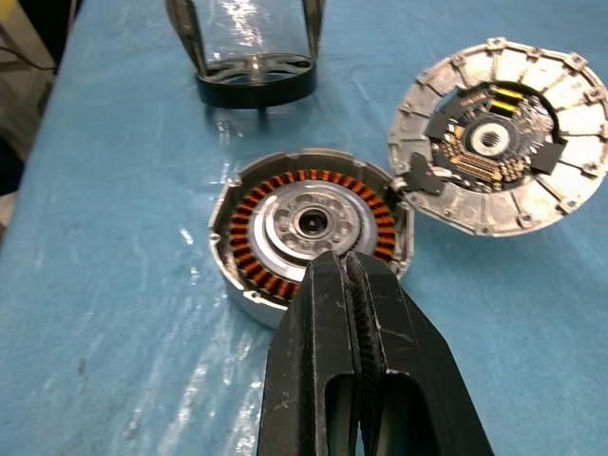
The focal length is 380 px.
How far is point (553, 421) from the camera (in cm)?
15.2
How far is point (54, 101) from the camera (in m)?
0.288
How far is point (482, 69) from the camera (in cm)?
17.7
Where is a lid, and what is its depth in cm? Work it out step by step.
Location: (499, 135)
Edges: (498, 38), (498, 236)
Size in pixels = 236 - 38 = 198 px
Physical size ≈ 9.4 cm
Depth = focal length * physical size / size in pixels = 380 * 9.4 / 198 = 18.0 cm
